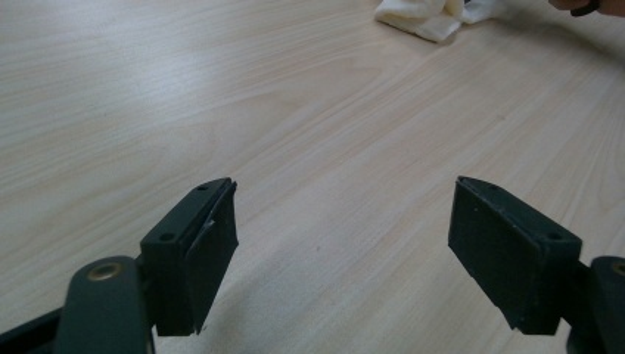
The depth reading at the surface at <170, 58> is 21.4 cm.
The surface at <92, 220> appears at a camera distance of 14.1 cm.
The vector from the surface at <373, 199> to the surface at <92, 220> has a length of 13.4 cm.
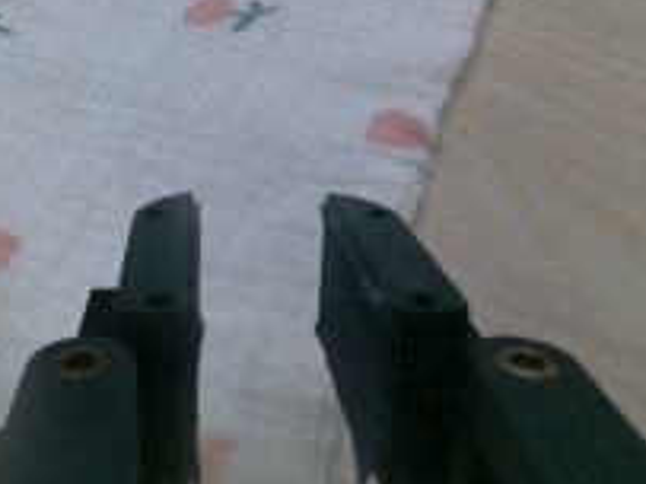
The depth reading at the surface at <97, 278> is 16.5 cm.
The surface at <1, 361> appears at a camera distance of 15.3 cm.
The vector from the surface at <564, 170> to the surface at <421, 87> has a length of 4.3 cm.
